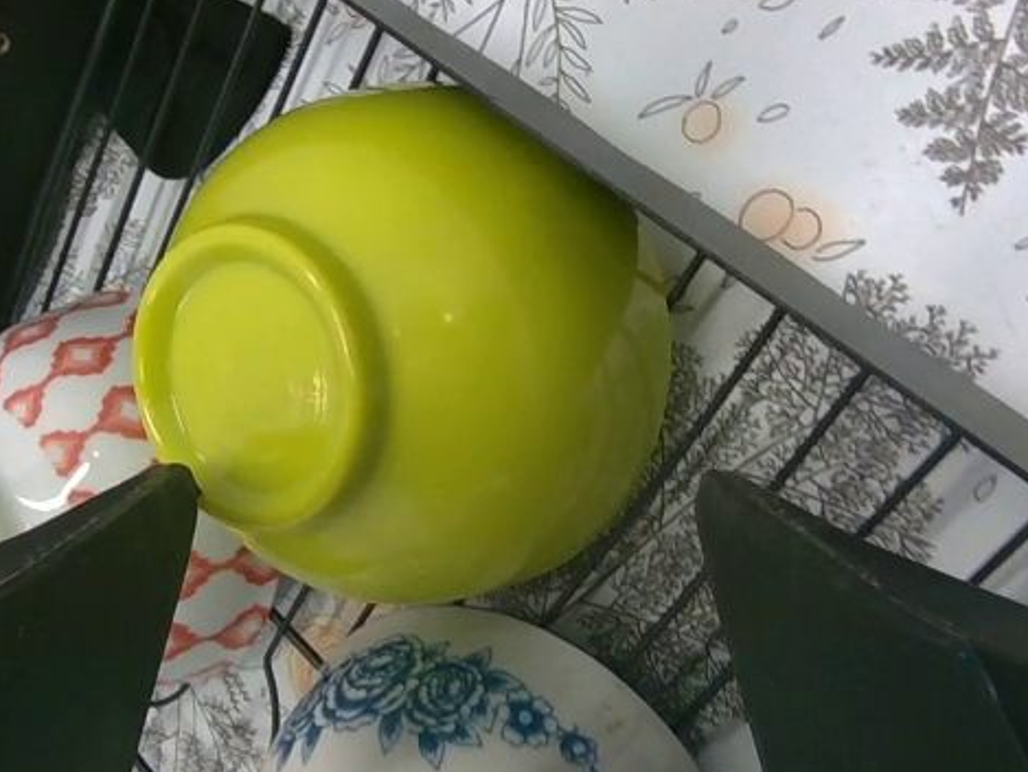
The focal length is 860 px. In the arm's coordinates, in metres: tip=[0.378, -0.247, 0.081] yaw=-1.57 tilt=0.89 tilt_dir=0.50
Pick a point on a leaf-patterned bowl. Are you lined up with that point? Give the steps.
Leaf-patterned bowl: at (463, 759)
Going straight down, the gripper lands at: (446, 486)
Error right in the picture ≈ 0.002 m
Error up in the picture ≈ -0.052 m
Picture right, in the arm's axes = (cos(yaw), sin(yaw)) = (cos(-1.57), sin(-1.57)) = (0.001, -1.000)
Picture up, in the arm's axes = (-sin(yaw), cos(yaw)) = (1.000, 0.001)
Move = error right · picture right + error up · picture up = 0.002 · (0.001, -1.000) + (-0.052) · (1.000, 0.001) = (-0.052, -0.002) m
Goal = tip + move = (0.378, -0.247) + (-0.052, -0.002) = (0.326, -0.249) m
Length of the move = √((-0.052)² + (-0.002)²) = 0.052 m
Lined up (within 0.02 m)? 0.052 ≥ 0.02, so no
